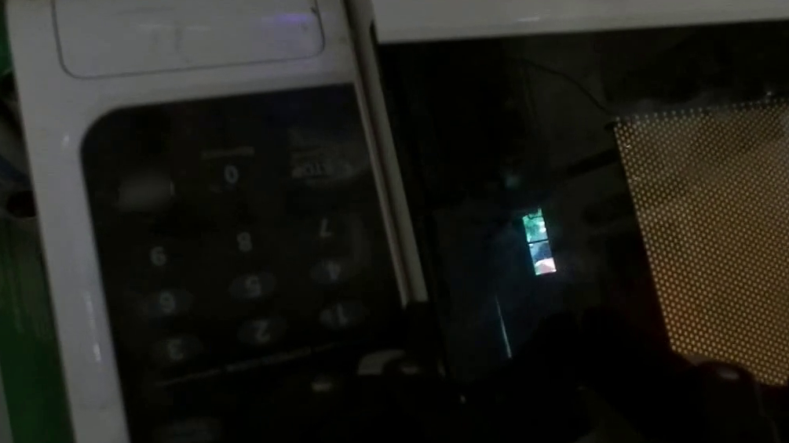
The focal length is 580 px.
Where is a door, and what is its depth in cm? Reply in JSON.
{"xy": [494, 146], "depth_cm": 17.5}
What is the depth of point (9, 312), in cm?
29.1
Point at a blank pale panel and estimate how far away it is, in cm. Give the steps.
Location: (187, 33)
Endpoints: (56, 33), (321, 33)
Size in pixels = 321 - 56 = 265 px
Physical size ≈ 7.4 cm
Depth = focal length * physical size / size in pixels = 580 * 7.4 / 265 = 16.2 cm
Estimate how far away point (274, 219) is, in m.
0.17
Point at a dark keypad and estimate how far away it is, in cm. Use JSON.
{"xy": [235, 218], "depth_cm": 16.3}
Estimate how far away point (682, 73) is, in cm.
20.6
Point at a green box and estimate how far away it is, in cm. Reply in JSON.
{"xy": [0, 383], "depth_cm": 28.8}
